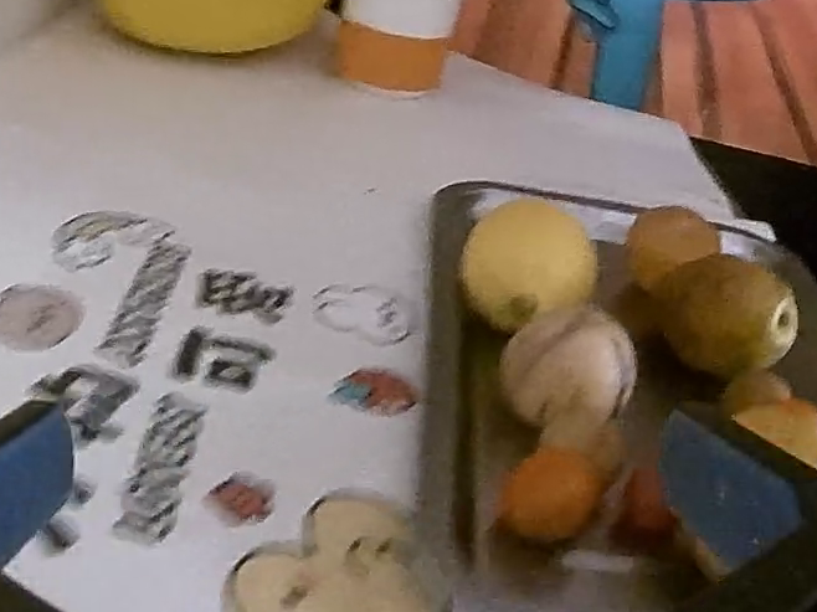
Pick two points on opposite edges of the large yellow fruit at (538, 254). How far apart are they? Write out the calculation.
True size ~ 5.5 cm
Edge pixels: (461, 287), (587, 234)
Size in the image = sqrt((587 - 461)**2 + (287 - 234)**2) = 137 px
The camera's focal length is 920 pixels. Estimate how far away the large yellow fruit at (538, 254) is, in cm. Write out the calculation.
Depth = focal length * true size / size in the image = 920 * 5.5 / 137 = 36.9 cm
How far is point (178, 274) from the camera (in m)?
0.363
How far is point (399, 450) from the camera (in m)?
0.293
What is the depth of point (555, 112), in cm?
67.2
